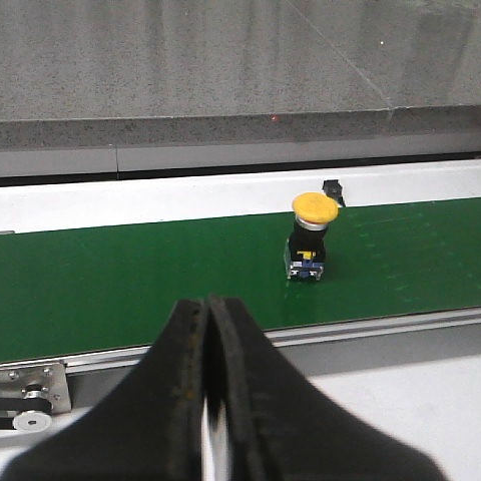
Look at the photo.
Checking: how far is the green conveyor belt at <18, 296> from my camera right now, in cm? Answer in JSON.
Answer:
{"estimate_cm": 41.7}
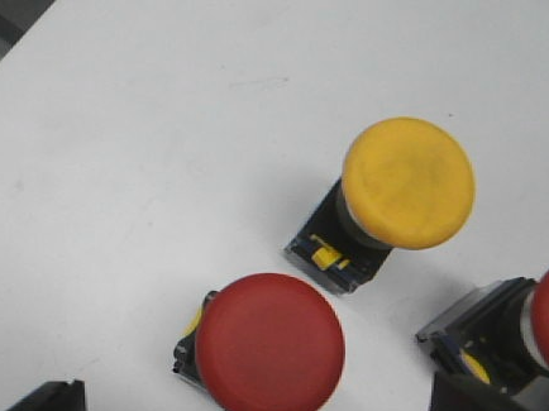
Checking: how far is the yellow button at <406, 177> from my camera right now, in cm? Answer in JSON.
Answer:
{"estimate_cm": 17.3}
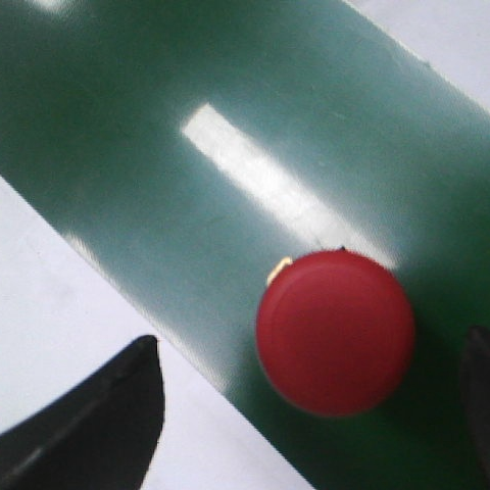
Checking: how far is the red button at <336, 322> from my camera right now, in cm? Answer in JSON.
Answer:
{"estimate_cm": 13.1}
